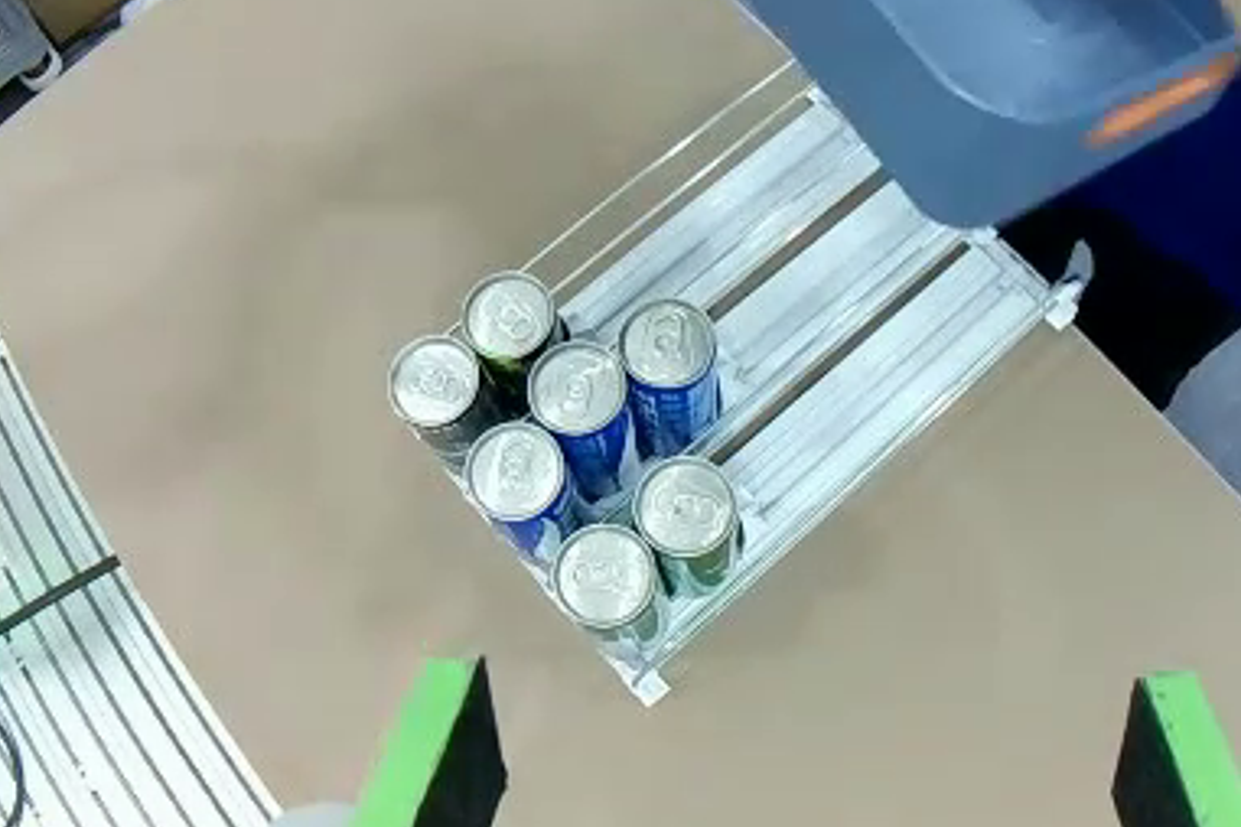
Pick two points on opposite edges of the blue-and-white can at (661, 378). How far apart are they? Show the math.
Real span ≈ 4.4 cm
Edges: (630, 385), (713, 367)
Span in the image = √((713 - 630)² + (385 - 367)²) = 85 px
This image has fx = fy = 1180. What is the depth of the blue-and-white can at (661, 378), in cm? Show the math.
Distance = focal length × real span / span in the image = 1180 × 4.4 / 85 = 61.1 cm
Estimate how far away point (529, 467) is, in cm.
58.1
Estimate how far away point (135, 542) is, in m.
0.70
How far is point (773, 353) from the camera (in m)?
0.76
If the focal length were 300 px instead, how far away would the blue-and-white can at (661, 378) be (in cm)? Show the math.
Distance = focal length × real span / span in the image = 300 × 4.4 / 85 = 15.5 cm
